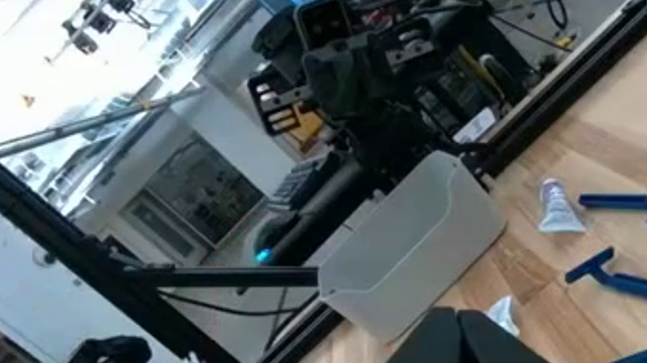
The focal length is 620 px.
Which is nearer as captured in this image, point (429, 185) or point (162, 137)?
point (429, 185)

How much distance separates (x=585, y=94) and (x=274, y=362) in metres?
0.523

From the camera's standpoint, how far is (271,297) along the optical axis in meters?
0.891

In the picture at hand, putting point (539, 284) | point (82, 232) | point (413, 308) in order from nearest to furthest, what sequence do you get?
point (539, 284), point (413, 308), point (82, 232)

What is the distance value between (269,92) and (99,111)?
443.0cm

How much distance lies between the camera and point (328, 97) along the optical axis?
578 mm

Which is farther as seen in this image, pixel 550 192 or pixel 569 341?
pixel 550 192

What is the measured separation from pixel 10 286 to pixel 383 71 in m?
4.032

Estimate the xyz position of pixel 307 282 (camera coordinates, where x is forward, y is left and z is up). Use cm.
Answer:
(78.2, 1.9, -12.8)

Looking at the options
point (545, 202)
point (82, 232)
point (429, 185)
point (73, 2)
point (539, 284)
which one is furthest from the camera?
point (73, 2)

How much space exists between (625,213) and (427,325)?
16.04 inches

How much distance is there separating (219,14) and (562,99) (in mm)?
4483

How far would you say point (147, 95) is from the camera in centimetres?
483.2

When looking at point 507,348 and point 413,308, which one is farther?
point 413,308

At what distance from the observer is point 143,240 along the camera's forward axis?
4.814 meters

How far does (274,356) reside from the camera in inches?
33.00

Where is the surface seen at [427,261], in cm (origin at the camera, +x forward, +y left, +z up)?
(59.1, -10.1, -7.8)

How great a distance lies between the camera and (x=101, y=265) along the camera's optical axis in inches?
31.07

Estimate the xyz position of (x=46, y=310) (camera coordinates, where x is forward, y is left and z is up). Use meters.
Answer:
(4.026, 1.712, -0.815)

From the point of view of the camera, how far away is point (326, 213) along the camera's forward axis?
1149 millimetres

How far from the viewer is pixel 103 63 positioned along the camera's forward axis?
15.515 ft

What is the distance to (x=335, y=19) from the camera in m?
0.624

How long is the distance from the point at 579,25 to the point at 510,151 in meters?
3.089
